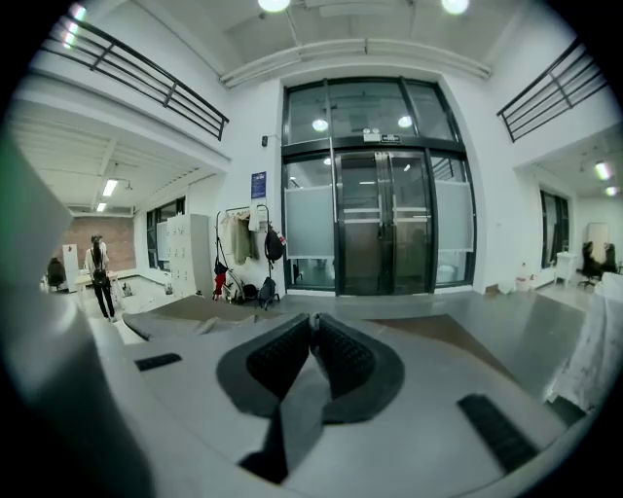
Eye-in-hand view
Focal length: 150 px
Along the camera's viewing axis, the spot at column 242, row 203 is 234.0 cm out.
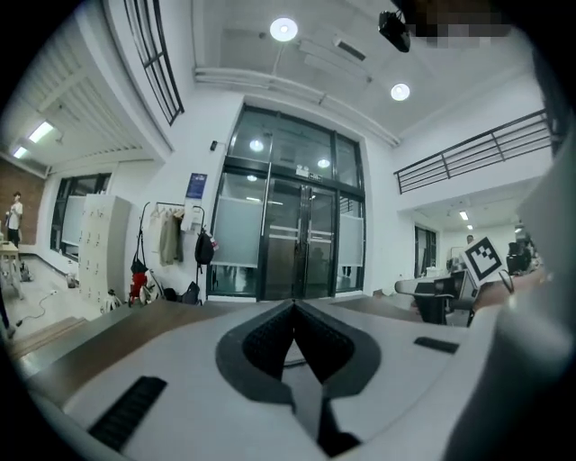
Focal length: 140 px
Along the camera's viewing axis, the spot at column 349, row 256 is 307.8 cm out.
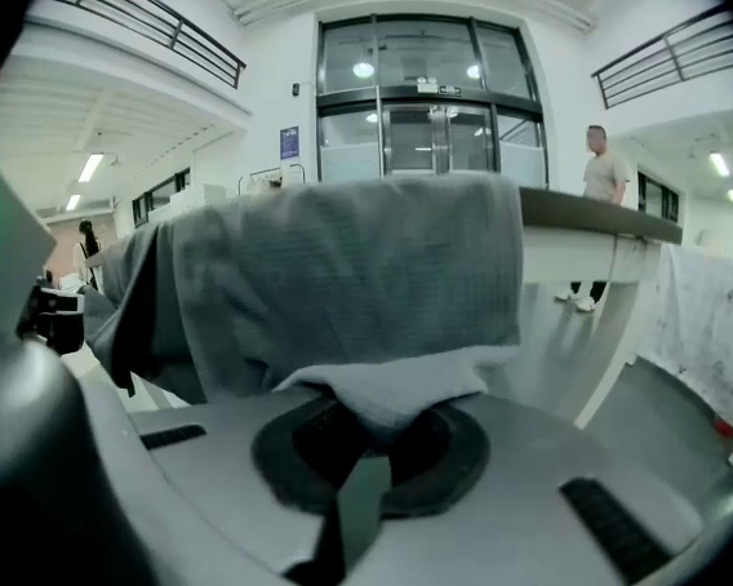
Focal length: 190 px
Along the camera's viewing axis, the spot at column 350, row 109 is 208.7 cm out.
